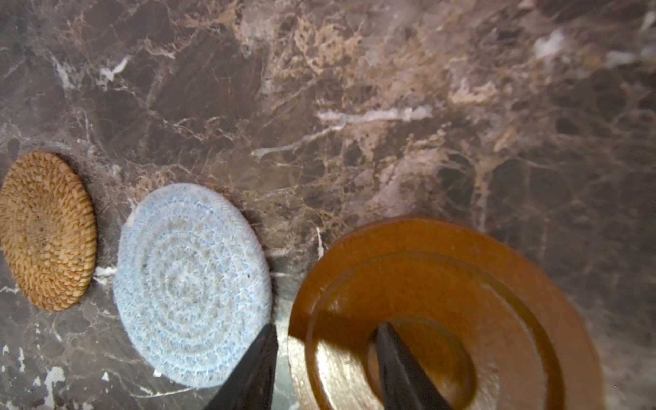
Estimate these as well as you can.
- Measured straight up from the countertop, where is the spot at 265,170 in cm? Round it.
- 0 cm
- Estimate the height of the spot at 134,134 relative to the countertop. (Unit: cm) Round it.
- 0 cm
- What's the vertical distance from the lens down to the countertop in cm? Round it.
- 10 cm
